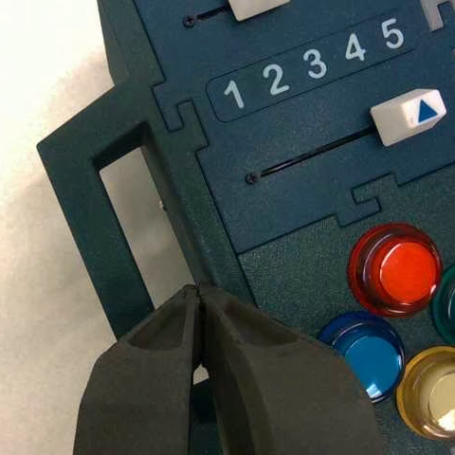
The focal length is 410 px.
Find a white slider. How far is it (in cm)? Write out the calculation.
Pixel: (409, 116)
Opposite edges: (401, 94), (417, 134)
Span in pixels = √((417 - 401)² + (134 - 94)²) = 43 px
Actual span ≈ 1.3 cm
Depth = focal length × actual span / span in pixels = 410 × 1.3 / 43 = 12.4 cm
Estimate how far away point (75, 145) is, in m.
0.131
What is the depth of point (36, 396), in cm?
21.7
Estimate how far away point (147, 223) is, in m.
0.221
